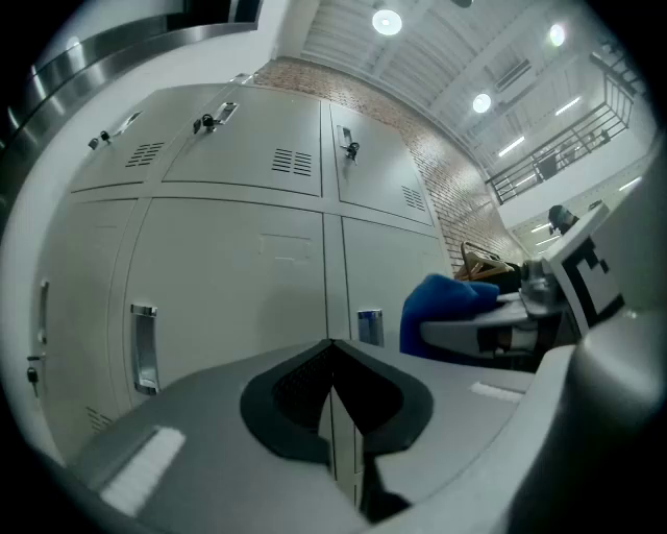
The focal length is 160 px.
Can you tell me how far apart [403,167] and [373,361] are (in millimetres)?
466

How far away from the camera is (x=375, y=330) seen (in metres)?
0.213

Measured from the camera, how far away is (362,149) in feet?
1.074

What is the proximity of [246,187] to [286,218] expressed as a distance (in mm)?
82

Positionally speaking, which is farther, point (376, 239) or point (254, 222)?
point (376, 239)

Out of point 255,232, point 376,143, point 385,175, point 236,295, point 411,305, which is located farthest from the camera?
point 376,143

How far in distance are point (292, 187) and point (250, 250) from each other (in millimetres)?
123

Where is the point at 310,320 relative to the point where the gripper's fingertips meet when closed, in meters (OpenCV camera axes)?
(-0.038, 0.016, 0.078)

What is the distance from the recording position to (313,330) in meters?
0.186

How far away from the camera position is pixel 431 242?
0.314 m

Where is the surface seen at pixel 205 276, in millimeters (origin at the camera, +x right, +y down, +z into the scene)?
(-155, 14, 159)

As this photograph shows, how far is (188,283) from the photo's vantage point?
0.149 m

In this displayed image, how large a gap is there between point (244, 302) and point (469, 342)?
223 mm

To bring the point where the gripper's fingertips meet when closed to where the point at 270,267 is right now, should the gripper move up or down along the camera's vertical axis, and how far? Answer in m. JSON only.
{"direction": "up", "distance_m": 0.050}

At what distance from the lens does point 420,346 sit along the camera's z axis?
5.10 inches

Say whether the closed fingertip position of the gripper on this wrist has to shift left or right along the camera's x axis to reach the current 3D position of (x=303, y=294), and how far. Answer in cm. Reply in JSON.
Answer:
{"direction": "left", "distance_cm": 4.6}

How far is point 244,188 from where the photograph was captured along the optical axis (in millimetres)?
205

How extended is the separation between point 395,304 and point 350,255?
4.18 inches

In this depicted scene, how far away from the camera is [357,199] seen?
0.271 metres

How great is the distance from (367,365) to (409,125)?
98.76 inches

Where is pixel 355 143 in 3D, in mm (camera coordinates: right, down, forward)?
(45, -249, 272)

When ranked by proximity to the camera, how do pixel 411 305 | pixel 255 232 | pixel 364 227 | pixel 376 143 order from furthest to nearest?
pixel 376 143
pixel 364 227
pixel 255 232
pixel 411 305

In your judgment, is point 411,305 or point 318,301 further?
point 318,301

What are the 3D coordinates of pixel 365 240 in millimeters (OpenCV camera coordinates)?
(51, -40, 250)

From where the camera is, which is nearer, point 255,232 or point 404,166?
point 255,232

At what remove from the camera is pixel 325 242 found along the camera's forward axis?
0.225 metres

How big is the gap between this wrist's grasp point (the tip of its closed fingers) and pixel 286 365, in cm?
5.2
